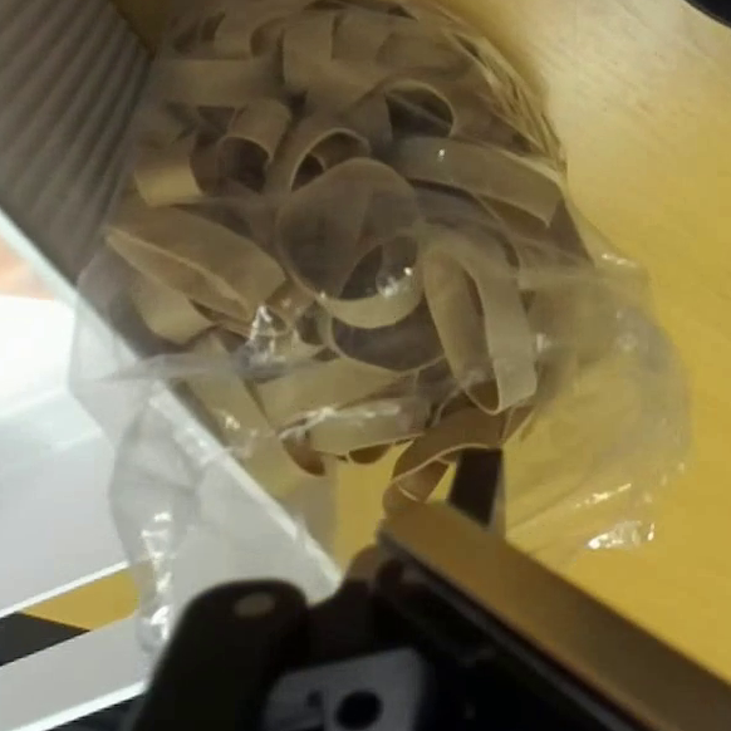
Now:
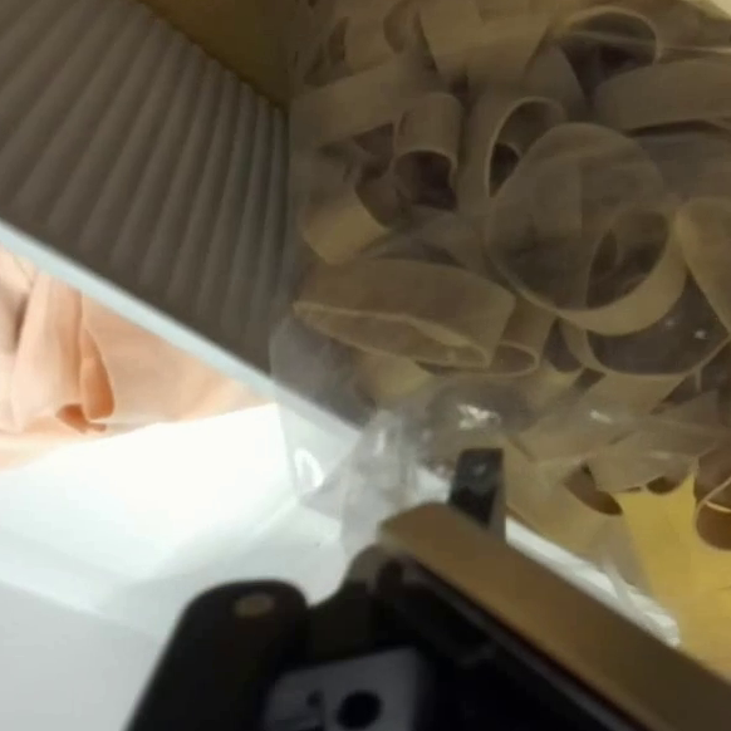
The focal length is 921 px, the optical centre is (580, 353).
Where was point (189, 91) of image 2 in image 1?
[69, 9]
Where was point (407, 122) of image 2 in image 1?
[244, 113]
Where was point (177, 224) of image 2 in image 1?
[20, 120]
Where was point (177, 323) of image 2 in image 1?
out of view
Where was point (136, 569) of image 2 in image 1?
out of view
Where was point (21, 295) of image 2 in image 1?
out of view
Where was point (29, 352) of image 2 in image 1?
out of view
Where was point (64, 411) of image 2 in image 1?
out of view
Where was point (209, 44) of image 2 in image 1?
out of view
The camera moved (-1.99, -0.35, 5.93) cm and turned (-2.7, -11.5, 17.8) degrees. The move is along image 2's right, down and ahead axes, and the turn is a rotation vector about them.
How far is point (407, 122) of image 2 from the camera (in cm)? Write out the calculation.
Match in image 1: (244, 113)
Lens distortion: small
Corrected for the turn = (244, 113) rotated by (2.7, 11.5, -17.8) degrees = (377, 164)
Shift in y = 164 - 122 = 42 px
Pixels from centre = 164 - 353 = -189 px
Depth = (focal length * move down - pixels from centre * move ahead) / shift = (921 * (-0.35) - (-189) * 5.93) / 42 = (-322.35 - (-1120.77)) / 42 = 798.42 / 42 = 19.0 cm
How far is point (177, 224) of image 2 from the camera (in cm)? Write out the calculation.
Match in image 1: (20, 120)
Lens distortion: small
Corrected for the turn = (20, 120) rotated by (2.7, 11.5, -17.8) degrees = (198, 239)
Shift in x = 198 - 177 = 21 px
Pixels from centre = 198 - 580 = -382 px
Depth = (focal length * move right - pixels from centre * move ahead) / shift = (921 * (-1.99) - (-382) * 5.93) / 21 = (-1832.79 - (-2265.26)) / 21 = 432.47 / 21 = 20.6 cm
